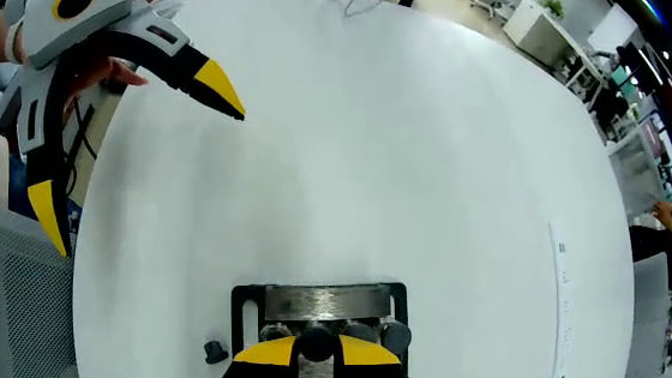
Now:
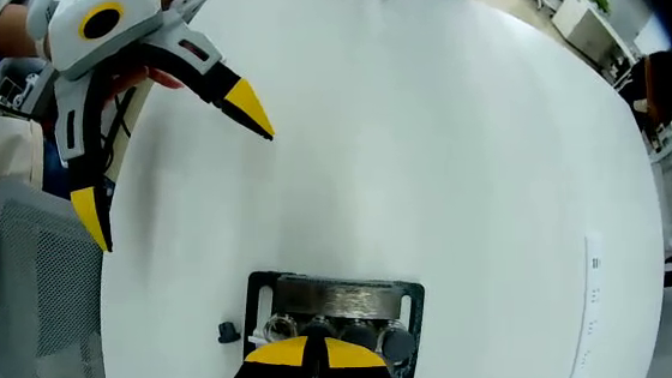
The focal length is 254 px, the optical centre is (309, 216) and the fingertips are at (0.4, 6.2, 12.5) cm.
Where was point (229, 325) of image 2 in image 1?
[215, 344]
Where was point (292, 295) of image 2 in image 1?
[283, 302]
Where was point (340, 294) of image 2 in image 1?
[329, 297]
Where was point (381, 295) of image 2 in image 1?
[369, 294]
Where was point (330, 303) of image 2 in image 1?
[321, 306]
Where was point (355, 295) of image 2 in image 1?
[345, 297]
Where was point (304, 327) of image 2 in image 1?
[299, 332]
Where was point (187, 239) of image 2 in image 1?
[162, 256]
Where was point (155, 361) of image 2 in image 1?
out of view
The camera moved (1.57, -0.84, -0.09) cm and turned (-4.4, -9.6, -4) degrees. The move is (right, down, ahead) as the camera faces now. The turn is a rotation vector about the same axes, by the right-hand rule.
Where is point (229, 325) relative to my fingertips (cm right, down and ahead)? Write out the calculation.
Match in image 1: (215, 344)
Lens distortion: too large to triangulate
Depth ~ 18.2 cm
Right of the camera ~ -6.4 cm
Down from the camera ~ 8.6 cm
Offset = (right, down, depth) - fingertips = (-6.4, 8.6, 18.2) - (0.4, 6.2, 12.5) = (-6.8, 2.4, 5.7) cm
Between the fingers? no
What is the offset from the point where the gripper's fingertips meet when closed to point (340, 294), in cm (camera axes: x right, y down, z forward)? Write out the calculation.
Match in image 1: (329, 297)
Lens distortion: small
Without the rotation = (329, 297) rotated by (4.4, 9.6, 4) degrees = (367, 280)
Shift in x = 367 - 340 = 27 px
Pixels from centre = 367 - 309 = 58 px
Depth = (focal length * move right - pixels from centre * move ahead) / shift = (254 * 1.57 - 58 * (-0.09)) / 27 = (398.78 - (-5.22)) / 27 = 404 / 27 = 15.0 cm
Right of the camera ~ 1.9 cm
Down from the camera ~ 4.8 cm
Offset = (right, down, depth) - fingertips = (1.9, 4.8, 15.0) - (0.4, 6.2, 12.5) = (1.5, -1.4, 2.5) cm
Between the fingers? no
